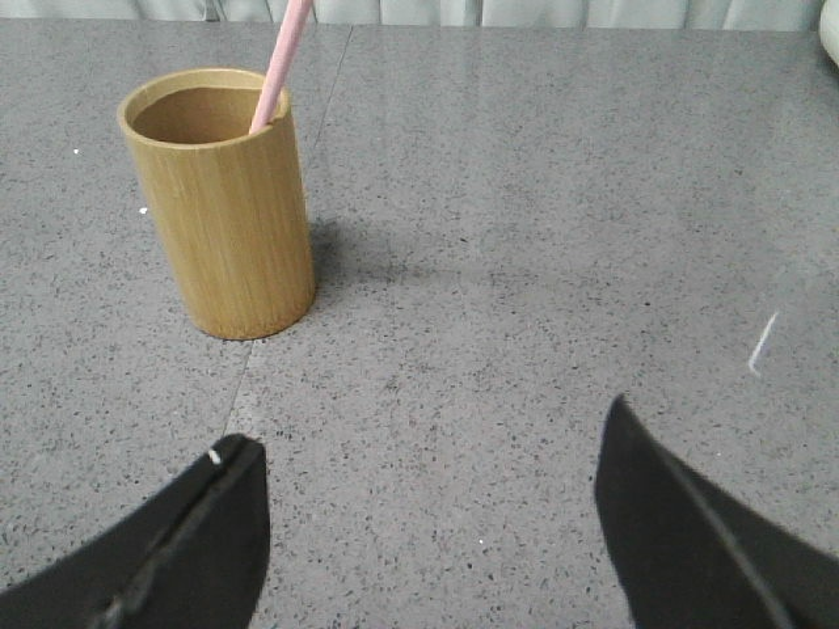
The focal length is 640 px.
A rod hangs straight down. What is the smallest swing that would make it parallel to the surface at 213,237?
1°
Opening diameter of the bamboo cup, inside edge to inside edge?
7.6 centimeters
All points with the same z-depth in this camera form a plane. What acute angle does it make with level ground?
44°
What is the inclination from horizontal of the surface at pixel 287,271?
88°
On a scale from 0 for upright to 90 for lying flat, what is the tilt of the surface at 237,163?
0°
